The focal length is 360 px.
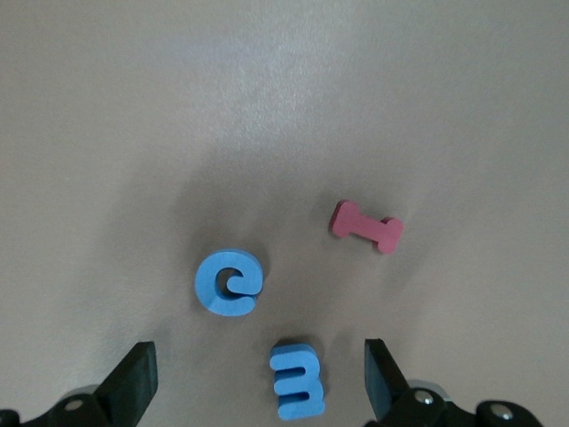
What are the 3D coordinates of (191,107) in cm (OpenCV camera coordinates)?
(-4.2, -4.8, 16.1)

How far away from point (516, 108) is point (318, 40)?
0.335ft

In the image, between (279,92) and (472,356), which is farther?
(472,356)

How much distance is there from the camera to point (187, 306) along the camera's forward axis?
0.572 ft

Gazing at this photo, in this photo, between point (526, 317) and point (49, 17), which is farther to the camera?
point (526, 317)

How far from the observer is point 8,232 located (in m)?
0.163

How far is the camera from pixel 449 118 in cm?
17.0

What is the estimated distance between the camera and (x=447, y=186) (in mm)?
175

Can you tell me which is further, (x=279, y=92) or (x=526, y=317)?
(x=526, y=317)

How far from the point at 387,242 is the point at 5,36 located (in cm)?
19.3

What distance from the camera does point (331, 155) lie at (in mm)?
169

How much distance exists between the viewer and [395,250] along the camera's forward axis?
0.585 ft

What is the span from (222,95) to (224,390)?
5.79 inches

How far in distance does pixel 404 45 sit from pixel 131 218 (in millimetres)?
151

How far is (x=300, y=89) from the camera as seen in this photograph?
16.4cm

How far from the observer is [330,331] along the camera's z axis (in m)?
0.182

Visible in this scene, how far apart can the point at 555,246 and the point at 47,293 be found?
10.15 inches

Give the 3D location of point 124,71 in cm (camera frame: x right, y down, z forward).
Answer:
(-7.1, -6.3, 15.7)

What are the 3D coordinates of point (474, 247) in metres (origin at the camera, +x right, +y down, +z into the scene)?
(0.097, 0.018, 0.181)

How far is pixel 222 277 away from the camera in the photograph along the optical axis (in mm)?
173

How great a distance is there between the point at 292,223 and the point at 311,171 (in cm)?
2.6
